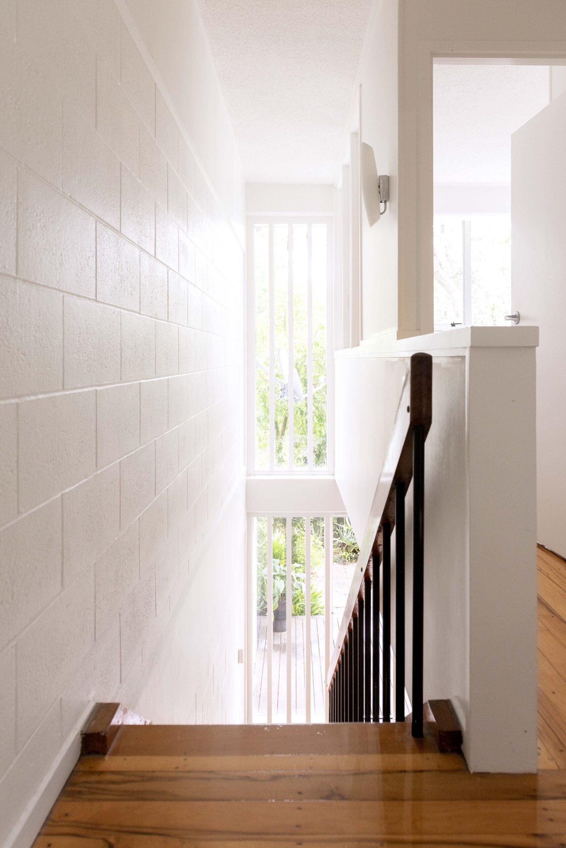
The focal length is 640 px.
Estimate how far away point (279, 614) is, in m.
6.250
